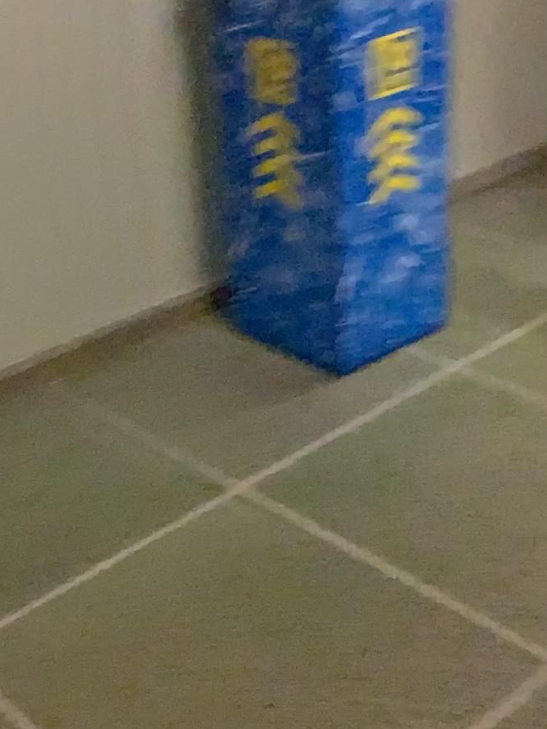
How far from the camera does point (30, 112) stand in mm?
2794

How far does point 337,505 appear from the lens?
2497 millimetres

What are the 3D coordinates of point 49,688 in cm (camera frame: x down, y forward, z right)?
(52, 208, -36)

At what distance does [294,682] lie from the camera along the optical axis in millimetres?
2068

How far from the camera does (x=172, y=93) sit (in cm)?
292

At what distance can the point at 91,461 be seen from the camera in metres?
2.67

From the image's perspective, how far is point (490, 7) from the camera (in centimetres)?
371

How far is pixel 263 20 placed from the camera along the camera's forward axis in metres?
2.68

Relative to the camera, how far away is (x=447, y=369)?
294 cm

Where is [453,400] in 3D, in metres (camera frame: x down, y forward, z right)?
(0.08, 2.83, 0.38)

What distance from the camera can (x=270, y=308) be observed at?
299 centimetres

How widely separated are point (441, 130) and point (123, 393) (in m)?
0.98

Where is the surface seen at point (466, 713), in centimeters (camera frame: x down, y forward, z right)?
(52, 199, 28)
